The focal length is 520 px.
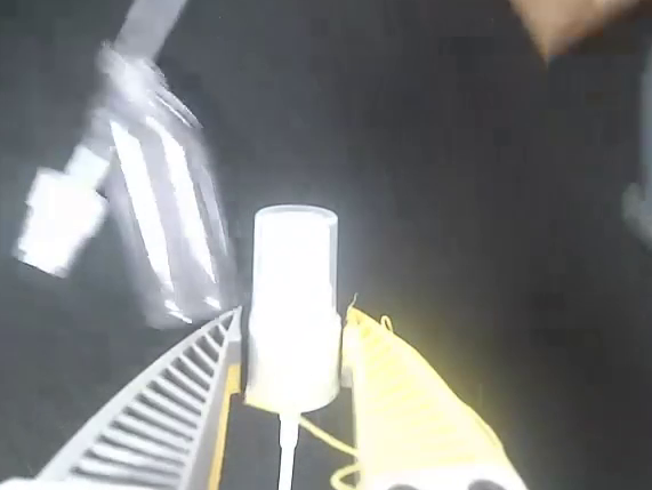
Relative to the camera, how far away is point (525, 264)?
0.767 ft

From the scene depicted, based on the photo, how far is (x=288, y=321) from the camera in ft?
0.386

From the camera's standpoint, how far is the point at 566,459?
0.760 feet

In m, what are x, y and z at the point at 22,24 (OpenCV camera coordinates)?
(-0.154, -0.112, 0.262)

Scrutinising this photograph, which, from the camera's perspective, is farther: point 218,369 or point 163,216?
point 163,216

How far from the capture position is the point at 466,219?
237mm

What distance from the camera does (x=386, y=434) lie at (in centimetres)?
9.0

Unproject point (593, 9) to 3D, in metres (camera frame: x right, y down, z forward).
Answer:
(0.102, -0.090, 0.202)

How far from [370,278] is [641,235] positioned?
0.118 meters

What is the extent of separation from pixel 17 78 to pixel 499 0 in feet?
0.777

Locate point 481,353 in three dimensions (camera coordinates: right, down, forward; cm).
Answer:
(7.0, 4.9, 23.7)

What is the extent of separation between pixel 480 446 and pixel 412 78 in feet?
0.618

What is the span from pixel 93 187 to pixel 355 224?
13.3 centimetres

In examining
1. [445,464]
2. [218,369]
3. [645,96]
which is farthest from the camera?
[645,96]

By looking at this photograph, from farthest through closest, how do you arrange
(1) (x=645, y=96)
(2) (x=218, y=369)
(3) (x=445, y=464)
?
(1) (x=645, y=96) > (2) (x=218, y=369) > (3) (x=445, y=464)

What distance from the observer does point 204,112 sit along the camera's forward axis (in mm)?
251

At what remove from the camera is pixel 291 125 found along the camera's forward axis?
246 millimetres

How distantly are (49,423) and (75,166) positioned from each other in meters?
0.132

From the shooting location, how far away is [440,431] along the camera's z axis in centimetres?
9.0

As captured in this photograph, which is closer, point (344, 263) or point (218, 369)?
point (218, 369)

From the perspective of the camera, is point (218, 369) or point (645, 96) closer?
point (218, 369)

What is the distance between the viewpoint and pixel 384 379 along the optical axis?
0.344 feet

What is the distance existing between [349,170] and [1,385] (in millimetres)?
211
